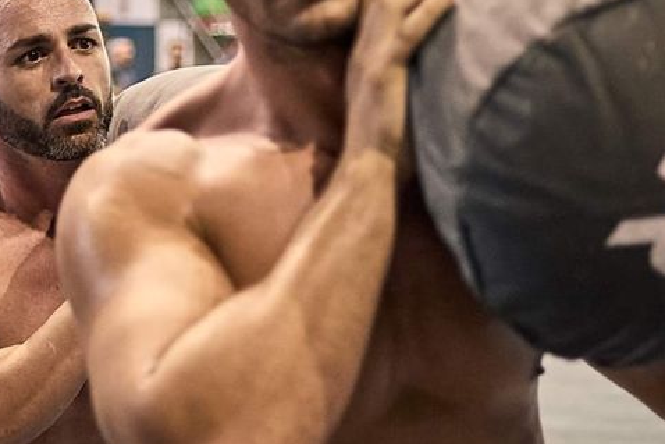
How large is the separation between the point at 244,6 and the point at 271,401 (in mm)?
342

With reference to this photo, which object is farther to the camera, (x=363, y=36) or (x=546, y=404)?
(x=546, y=404)

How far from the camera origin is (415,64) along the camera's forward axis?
125cm

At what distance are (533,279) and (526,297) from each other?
2 cm

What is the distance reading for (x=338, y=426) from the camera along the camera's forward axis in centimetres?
142

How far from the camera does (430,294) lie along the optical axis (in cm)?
142

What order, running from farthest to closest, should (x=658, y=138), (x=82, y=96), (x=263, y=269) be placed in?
1. (x=82, y=96)
2. (x=263, y=269)
3. (x=658, y=138)

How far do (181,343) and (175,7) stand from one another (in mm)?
12786

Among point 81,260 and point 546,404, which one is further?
point 546,404

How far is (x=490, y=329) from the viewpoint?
4.74 ft

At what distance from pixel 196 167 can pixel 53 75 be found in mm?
747

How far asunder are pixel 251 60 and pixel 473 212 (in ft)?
1.10

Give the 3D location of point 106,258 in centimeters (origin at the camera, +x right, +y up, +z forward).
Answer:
(-19, -3, 131)

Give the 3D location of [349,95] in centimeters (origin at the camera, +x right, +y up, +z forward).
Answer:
(1, 10, 127)

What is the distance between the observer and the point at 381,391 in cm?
143

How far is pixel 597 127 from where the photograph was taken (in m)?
1.14

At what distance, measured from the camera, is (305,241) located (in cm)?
125

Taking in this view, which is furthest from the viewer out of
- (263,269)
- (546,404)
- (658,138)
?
(546,404)

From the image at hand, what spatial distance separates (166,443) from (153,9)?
41.6ft

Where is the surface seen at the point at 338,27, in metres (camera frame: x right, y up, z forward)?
(0.01, 0.16, 1.29)

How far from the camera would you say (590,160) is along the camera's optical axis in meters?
1.14

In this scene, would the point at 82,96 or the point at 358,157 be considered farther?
the point at 82,96

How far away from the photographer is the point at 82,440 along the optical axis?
217 centimetres
